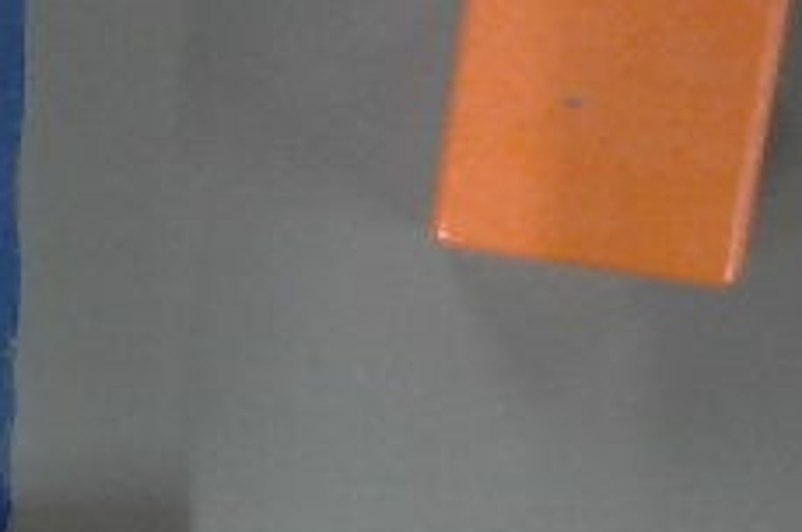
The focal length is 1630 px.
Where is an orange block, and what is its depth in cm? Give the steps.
Pixel: (618, 75)
Opposite edges: (456, 87), (764, 134)
Apparent size = sqrt((764 - 456)**2 + (134 - 87)**2) = 312 px
Real size ~ 4.8 cm
Depth = focal length * real size / apparent size = 1630 * 4.8 / 312 = 25.1 cm
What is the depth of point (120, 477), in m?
0.31
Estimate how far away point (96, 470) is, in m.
0.31
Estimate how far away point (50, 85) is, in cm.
30.0
